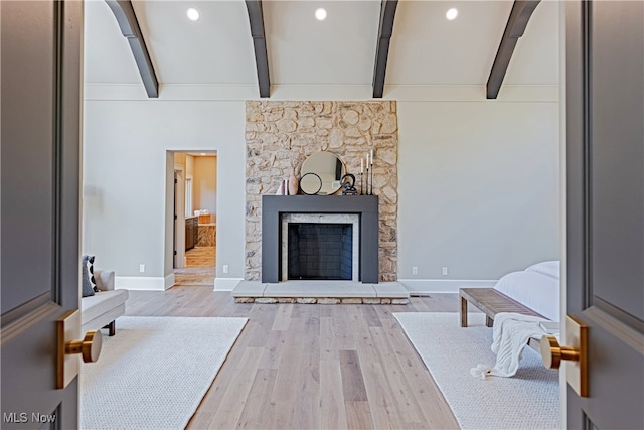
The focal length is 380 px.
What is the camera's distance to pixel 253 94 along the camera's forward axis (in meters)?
5.86

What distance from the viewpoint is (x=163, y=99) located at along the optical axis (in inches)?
231

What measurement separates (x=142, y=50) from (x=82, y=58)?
5.11 m

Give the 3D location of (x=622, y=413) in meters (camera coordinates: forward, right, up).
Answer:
(0.63, 0.49, -0.32)

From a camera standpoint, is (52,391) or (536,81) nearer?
(52,391)

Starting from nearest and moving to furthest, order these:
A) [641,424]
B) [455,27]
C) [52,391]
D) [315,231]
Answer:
[641,424], [52,391], [455,27], [315,231]

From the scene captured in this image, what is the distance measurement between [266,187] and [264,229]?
667 millimetres

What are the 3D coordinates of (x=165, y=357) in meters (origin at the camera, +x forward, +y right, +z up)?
(3.28, -1.33, -1.22)

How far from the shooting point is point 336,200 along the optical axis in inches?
220

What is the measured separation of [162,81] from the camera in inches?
229

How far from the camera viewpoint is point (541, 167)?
5.82 metres

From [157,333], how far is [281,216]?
243 cm

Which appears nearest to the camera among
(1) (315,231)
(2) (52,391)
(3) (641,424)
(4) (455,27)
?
(3) (641,424)

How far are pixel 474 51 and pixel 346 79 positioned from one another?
1.81m

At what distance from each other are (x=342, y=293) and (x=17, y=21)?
15.8 feet

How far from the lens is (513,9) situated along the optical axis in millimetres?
4801

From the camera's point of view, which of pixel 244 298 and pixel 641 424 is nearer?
pixel 641 424

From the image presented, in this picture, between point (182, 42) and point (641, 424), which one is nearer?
point (641, 424)

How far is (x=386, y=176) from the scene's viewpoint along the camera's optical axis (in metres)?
5.84

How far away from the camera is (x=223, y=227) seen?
19.4 ft

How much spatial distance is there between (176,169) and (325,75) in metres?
4.39

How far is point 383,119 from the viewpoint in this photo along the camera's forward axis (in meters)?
5.82

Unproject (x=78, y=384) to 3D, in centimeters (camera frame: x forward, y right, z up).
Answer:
(89, -56, -39)
